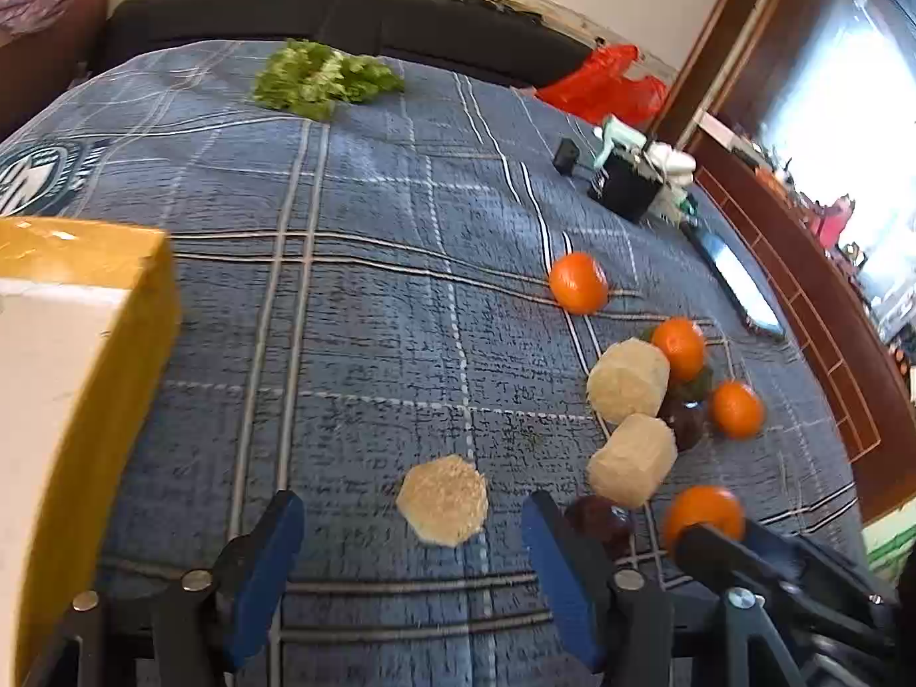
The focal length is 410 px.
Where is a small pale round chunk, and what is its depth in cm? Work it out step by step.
Position in the image: (444, 499)
Edge pixels: (408, 525), (482, 474)
Span in the image = sqrt((482 - 408)**2 + (525 - 474)**2) = 90 px
Actual span ~ 2.9 cm
Depth = focal length * actual span / span in the image = 410 * 2.9 / 90 = 13.2 cm
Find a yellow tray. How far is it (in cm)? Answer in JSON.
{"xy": [148, 288], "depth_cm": 11.2}
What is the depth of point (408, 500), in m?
0.12
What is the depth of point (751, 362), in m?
0.25
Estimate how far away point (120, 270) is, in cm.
13.0
